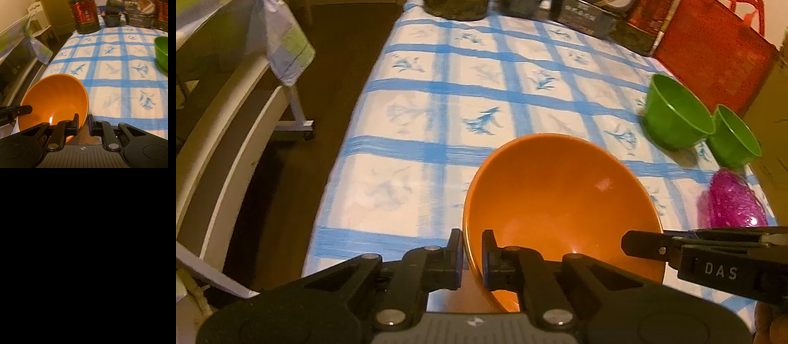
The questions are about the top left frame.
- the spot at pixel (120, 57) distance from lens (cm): 36.1
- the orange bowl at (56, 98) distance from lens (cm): 21.2
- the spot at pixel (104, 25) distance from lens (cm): 62.0
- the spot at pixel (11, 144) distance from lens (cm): 4.6
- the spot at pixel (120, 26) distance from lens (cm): 56.8
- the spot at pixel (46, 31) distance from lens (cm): 140.4
